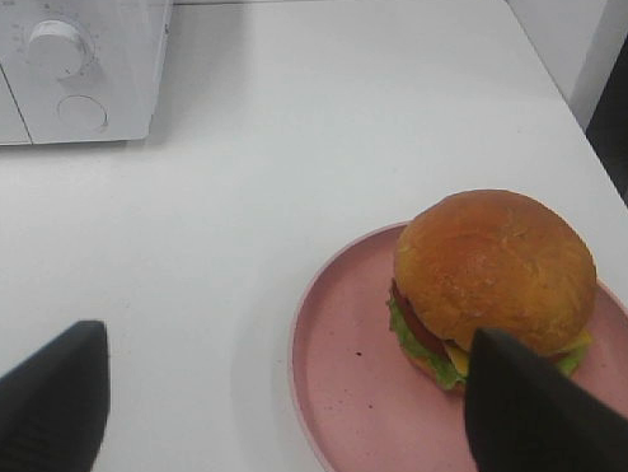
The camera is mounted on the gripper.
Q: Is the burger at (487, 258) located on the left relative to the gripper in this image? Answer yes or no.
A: no
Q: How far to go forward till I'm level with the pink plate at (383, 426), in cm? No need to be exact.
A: approximately 18 centimetres
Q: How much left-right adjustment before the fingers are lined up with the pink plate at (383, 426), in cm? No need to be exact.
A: 5 centimetres to the right
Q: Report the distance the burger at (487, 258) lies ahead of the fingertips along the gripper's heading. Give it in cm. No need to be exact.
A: approximately 17 centimetres
